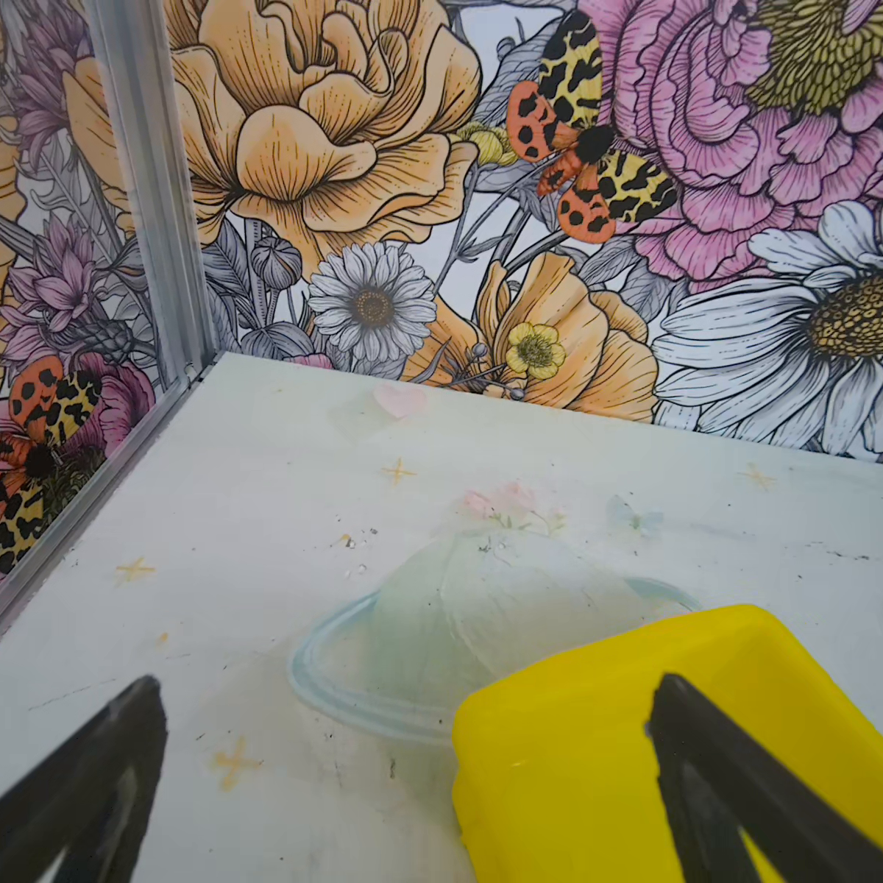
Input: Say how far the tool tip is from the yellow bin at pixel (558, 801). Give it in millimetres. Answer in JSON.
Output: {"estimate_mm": 205}
